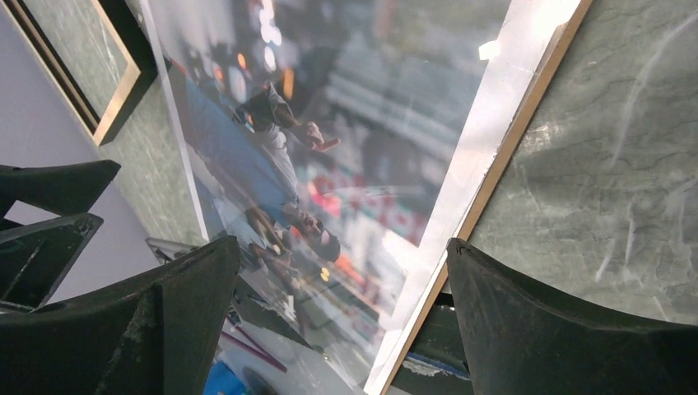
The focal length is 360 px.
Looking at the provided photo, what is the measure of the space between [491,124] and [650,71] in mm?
51

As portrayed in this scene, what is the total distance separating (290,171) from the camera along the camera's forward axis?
0.842 feet

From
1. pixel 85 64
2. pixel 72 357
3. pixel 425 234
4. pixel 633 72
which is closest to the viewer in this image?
pixel 72 357

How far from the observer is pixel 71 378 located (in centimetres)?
6.1

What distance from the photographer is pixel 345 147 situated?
205 mm

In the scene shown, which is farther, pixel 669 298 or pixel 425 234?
pixel 425 234

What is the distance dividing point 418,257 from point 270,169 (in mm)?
133

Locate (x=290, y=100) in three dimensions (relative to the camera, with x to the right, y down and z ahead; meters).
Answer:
(-0.039, -0.058, 0.217)

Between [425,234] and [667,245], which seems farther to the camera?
[425,234]

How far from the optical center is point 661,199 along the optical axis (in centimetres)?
12.2

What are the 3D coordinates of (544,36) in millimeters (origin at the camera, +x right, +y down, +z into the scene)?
(62, -52, 116)

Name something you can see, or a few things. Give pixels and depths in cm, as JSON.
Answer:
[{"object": "brown backing board", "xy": [503, 152], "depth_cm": 14.7}]

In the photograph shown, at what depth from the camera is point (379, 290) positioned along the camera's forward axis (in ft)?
0.839

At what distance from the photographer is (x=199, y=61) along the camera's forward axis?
264 mm

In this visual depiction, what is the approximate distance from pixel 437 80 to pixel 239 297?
1.525 feet

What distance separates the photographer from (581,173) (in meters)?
0.134

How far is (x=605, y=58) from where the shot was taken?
0.112 meters
